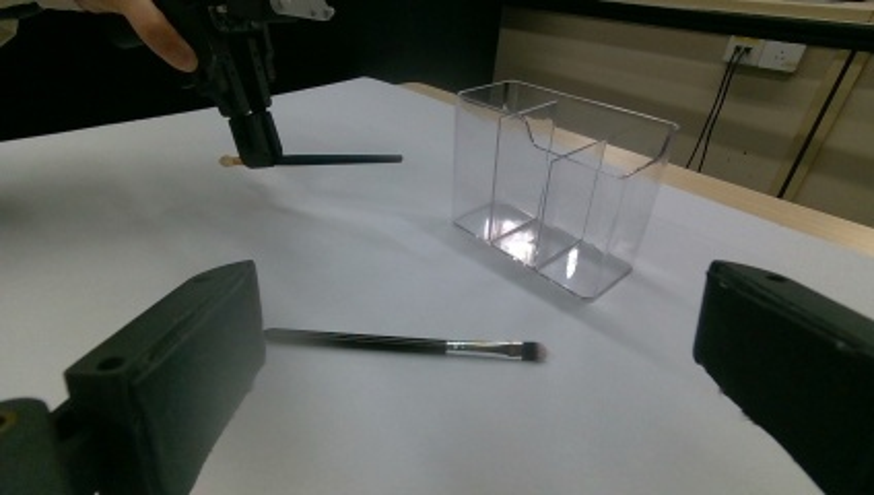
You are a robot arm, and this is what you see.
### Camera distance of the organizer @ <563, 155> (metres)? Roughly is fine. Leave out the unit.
0.25

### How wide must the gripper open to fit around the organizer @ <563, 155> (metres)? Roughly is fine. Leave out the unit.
0.13

